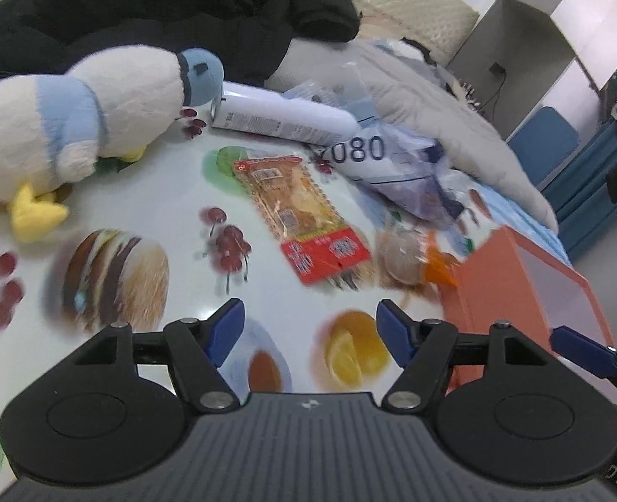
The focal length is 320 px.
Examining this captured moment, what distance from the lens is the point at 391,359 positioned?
11.28 inches

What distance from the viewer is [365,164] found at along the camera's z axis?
1.355ft

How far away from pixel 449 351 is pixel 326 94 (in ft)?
1.610

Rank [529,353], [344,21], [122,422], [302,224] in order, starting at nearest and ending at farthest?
[122,422], [529,353], [302,224], [344,21]

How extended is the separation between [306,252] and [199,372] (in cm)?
24.9

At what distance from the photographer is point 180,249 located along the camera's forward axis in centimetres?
25.6

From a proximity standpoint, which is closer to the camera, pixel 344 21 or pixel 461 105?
pixel 344 21

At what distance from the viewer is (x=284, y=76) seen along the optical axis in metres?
0.461

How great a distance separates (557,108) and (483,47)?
62.1 cm

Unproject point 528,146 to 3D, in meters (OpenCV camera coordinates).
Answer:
(1.294, -0.593, 1.472)

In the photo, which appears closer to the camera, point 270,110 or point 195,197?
point 195,197

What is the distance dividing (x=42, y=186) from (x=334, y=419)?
0.240 m

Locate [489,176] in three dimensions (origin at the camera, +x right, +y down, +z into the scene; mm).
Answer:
(452, -180, 690)

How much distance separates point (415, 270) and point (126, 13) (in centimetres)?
51.7

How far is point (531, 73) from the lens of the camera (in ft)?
4.610

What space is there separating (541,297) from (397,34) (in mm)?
1576

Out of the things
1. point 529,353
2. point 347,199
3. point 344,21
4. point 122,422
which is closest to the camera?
point 122,422

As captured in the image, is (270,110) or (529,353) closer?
(529,353)

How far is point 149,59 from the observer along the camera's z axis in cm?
21.7

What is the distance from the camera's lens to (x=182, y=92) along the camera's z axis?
0.258 m

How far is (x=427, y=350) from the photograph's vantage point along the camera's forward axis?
0.275ft

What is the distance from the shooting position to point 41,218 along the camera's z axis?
0.537 ft

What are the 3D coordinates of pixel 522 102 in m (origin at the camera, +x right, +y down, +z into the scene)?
(1.337, -0.903, 1.499)
